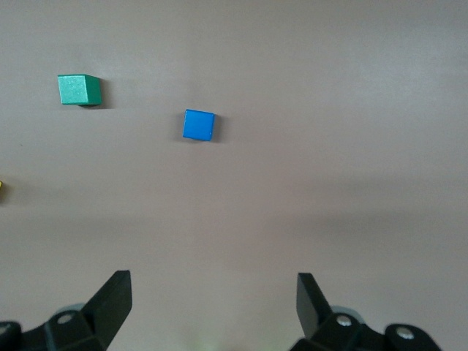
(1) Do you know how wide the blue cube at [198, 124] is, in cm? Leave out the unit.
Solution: 5.3
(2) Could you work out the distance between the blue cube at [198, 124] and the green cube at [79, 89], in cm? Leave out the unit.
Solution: 21.6
